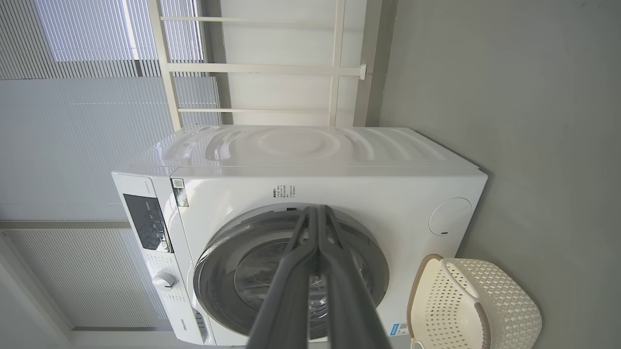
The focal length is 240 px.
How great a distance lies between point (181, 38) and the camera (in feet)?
3.428

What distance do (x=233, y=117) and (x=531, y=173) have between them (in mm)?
1151

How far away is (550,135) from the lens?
1.276 feet

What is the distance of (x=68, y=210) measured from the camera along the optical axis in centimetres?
145.6

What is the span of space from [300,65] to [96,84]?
104.3cm

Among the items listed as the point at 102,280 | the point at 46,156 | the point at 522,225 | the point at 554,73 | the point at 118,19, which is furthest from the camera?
the point at 102,280

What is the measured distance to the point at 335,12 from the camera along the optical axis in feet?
3.494

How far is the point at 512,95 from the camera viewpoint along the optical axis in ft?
1.502

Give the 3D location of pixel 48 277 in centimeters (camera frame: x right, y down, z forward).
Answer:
(-204.9, 82.9, 174.2)

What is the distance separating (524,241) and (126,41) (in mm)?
1612

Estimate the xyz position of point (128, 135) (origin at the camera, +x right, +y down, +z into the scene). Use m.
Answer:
(-0.995, -0.203, 1.289)

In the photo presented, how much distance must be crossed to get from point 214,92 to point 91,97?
0.670 meters

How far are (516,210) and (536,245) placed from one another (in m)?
0.070

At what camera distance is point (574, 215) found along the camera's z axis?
35.6cm

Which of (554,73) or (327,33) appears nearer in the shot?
(554,73)

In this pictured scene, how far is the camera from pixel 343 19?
1048 millimetres

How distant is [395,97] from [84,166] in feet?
5.668

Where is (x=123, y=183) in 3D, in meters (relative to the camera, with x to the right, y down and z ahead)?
(-0.352, 0.021, 0.442)

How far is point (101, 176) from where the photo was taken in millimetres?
1378

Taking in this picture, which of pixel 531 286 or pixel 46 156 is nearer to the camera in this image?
pixel 531 286

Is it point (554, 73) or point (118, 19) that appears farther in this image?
point (118, 19)

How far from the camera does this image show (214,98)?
1176 millimetres

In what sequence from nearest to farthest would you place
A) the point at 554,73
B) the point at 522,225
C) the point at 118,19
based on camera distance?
the point at 554,73 → the point at 522,225 → the point at 118,19
